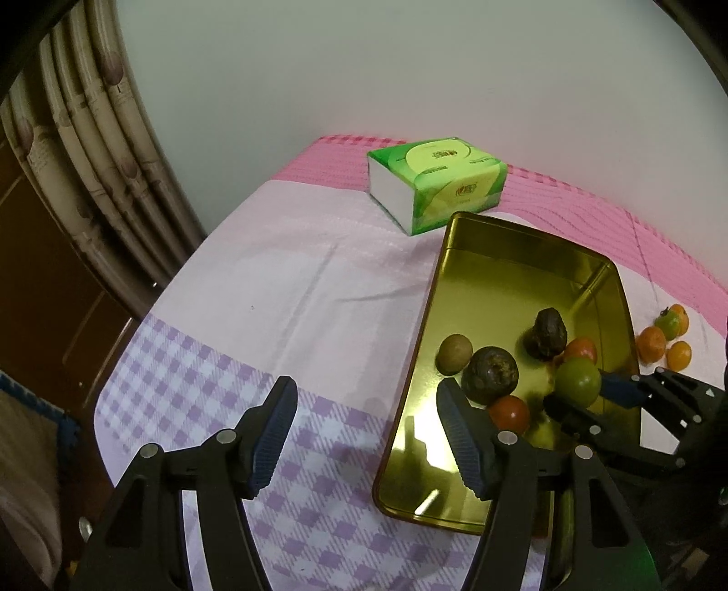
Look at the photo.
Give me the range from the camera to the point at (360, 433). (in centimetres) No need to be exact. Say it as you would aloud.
Eighteen centimetres
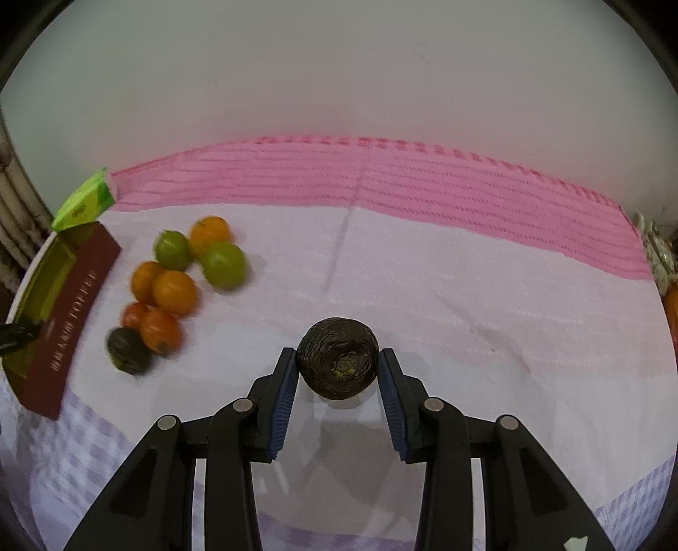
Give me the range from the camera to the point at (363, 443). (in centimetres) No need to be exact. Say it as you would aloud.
Thirteen centimetres
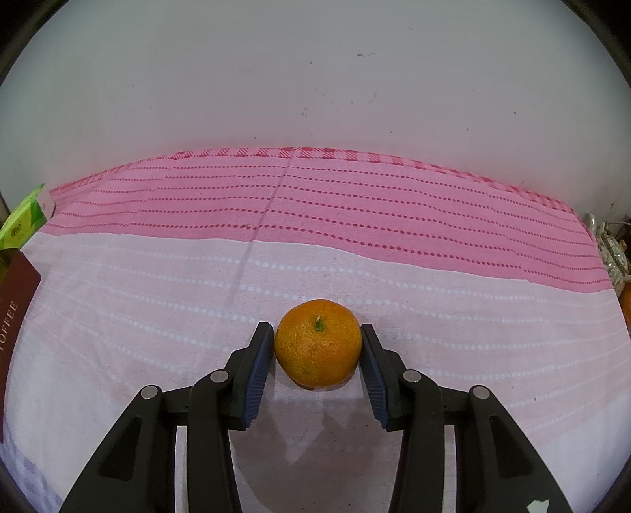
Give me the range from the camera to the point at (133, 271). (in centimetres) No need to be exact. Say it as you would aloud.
Fifteen centimetres
